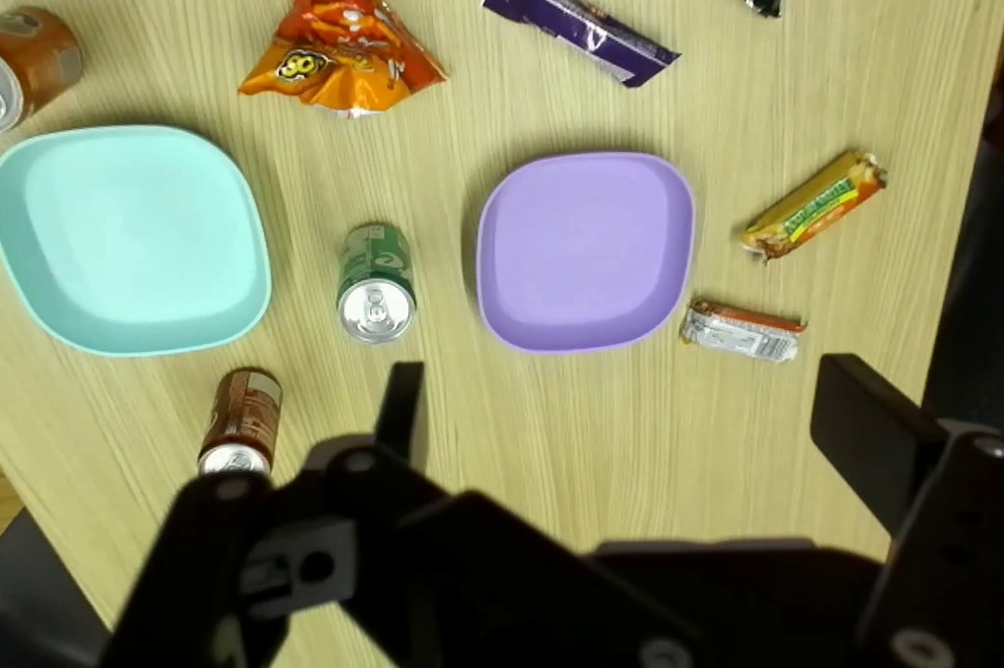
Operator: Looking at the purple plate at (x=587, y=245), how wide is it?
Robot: 7.2 inches
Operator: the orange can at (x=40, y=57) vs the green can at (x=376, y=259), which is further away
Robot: The green can
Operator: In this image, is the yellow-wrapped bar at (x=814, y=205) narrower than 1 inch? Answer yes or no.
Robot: No
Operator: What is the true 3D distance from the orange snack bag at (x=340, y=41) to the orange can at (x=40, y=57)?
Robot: 6.8 inches
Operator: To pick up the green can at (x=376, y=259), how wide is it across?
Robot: 2.0 inches
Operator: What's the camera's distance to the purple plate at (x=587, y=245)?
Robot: 24.5 inches
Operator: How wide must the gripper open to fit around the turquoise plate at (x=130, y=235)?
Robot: 7.3 inches
